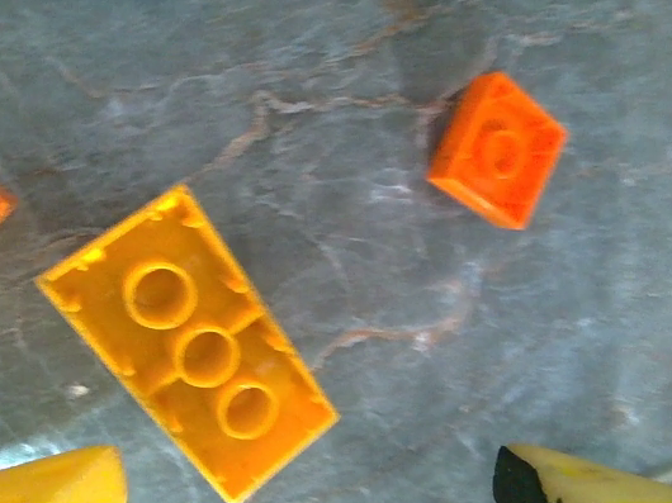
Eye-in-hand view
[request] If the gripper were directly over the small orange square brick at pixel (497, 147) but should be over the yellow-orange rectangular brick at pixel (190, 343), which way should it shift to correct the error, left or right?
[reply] left
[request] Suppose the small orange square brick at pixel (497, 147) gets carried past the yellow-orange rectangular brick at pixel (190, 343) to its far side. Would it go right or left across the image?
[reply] left
